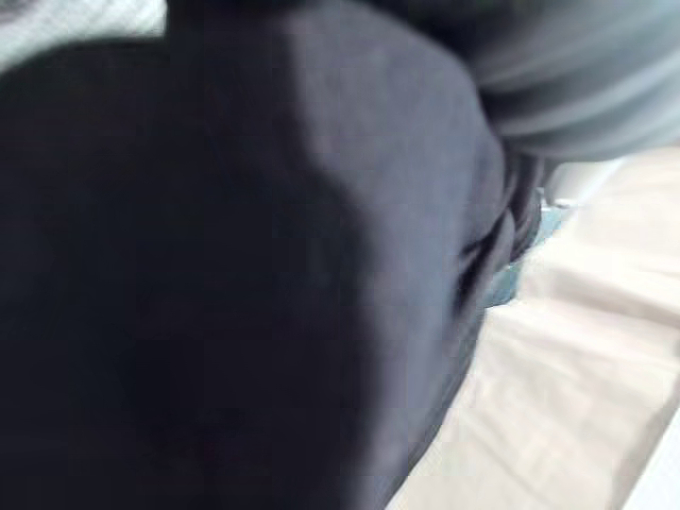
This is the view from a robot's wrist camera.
Tell me the distance from the viewpoint to the spot at pixel <363, 132>. Answer in a sentence.

I'd say 7.0 cm.

What distance is the spot at pixel <381, 411> from the camera at? Tell me briefly.

Looks like 7.2 cm.

Give me the difference in range between the spot at pixel <622, 132> and the spot at pixel <57, 370>, the first being farther. Tell me briefly.

2.3 cm behind.

What's the depth of the spot at pixel <317, 302> in this frame? Answer in a sentence.

It's roughly 6.9 cm from the lens.

Please tell me the depth of the spot at pixel <152, 270> as seen from the camera. Tell me briefly.

6.2 cm.

How far off is the spot at pixel <420, 121> from whoever took this picture? Tell me briefly.

Close to 7.4 cm.

